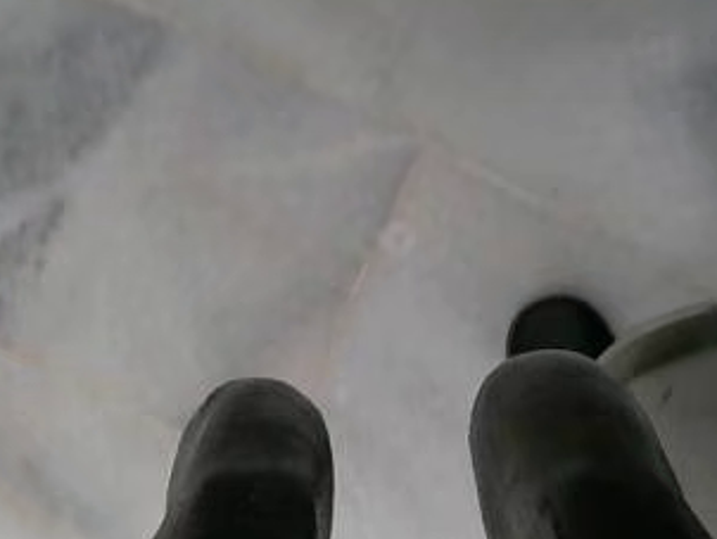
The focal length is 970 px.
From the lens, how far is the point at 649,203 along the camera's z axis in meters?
0.60

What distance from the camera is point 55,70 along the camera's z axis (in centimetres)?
65.0

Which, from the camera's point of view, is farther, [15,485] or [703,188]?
[15,485]

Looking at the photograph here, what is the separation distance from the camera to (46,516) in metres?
0.68

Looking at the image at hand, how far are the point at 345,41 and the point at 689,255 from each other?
0.25m

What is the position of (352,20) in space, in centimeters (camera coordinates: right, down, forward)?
(-0.3, -15.4, 61.9)

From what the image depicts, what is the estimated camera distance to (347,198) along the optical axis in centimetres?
62.6

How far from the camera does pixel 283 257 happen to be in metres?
0.64

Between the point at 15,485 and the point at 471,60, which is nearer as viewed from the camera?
the point at 471,60

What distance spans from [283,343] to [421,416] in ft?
0.34

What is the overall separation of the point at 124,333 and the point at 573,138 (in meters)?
0.32

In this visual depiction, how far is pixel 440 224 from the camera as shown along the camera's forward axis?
0.62 m

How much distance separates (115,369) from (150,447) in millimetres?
60

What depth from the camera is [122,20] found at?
2.100ft

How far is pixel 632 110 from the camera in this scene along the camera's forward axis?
0.60 metres

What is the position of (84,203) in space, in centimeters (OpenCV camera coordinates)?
(-18.4, -4.4, 65.3)

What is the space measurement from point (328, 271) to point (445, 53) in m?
0.15

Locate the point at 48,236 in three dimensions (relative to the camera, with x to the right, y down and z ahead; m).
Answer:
(-0.211, -0.022, 0.659)

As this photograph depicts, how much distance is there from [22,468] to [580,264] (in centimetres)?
41.3

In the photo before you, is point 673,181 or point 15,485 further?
point 15,485

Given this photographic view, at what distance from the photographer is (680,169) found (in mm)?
598
